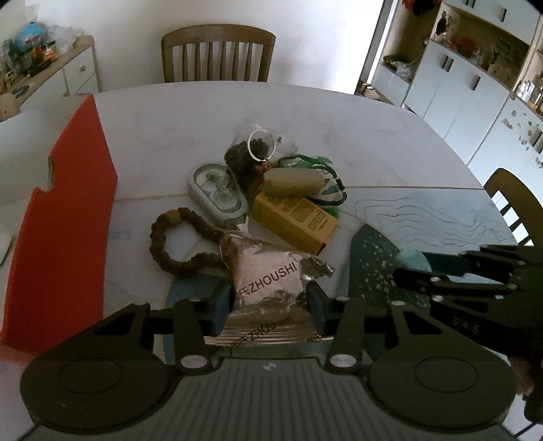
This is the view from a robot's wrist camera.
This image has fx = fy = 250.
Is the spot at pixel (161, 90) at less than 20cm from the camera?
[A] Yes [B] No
B

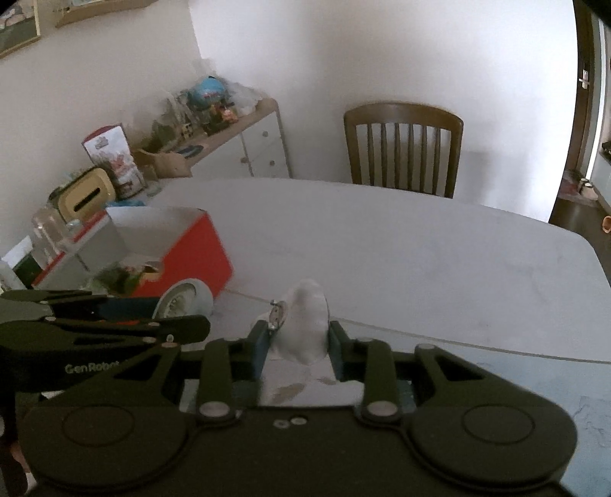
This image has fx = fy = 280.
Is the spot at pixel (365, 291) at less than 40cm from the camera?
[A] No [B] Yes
B

